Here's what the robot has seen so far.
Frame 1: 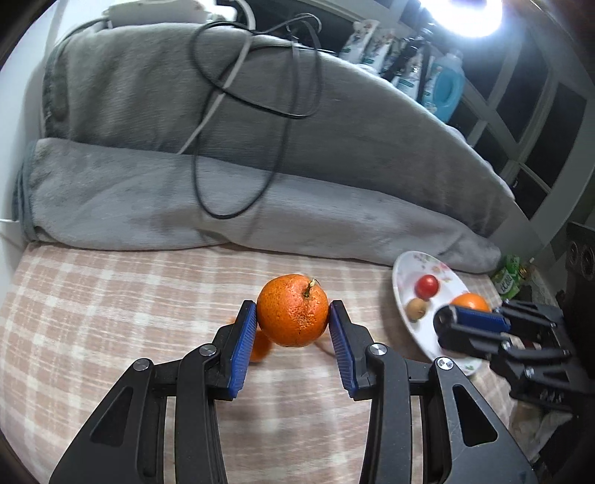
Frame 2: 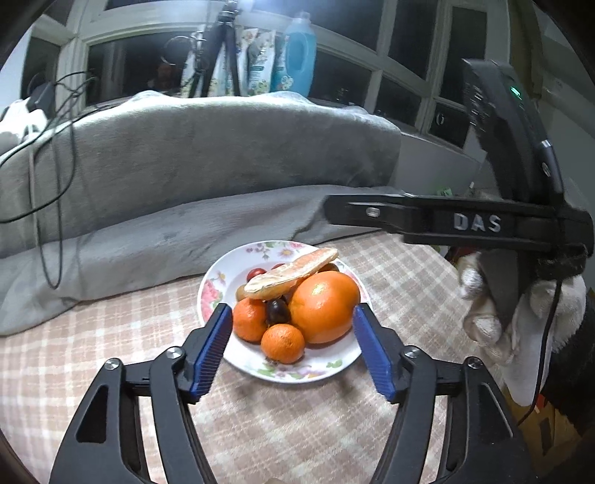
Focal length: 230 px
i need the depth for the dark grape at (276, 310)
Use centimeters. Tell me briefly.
I'd say 18.8 cm.
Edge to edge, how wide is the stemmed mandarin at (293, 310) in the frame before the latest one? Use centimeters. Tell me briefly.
3.7 cm wide.
